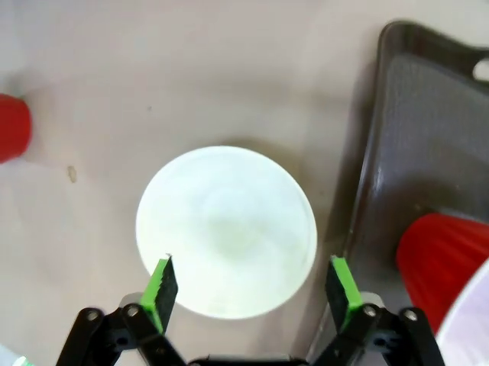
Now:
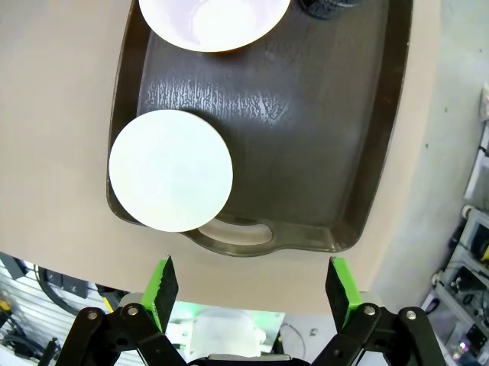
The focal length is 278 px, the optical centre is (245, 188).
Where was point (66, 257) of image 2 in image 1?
out of view
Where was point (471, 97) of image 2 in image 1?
out of view
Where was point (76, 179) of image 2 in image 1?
out of view
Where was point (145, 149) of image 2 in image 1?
out of view
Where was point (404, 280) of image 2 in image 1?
hidden
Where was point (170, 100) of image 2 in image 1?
hidden
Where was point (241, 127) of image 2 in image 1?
hidden
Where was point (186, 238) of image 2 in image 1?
out of view
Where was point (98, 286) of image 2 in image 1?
out of view
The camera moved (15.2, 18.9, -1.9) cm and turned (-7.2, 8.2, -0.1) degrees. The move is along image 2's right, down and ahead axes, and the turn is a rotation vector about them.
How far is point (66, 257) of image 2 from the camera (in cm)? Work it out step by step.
Same point in image 1: out of view, so can't triangulate
Depth by eye: about 32.4 cm
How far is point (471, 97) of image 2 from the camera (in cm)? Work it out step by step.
Same point in image 1: out of view, so can't triangulate
Depth by eye: about 115.1 cm
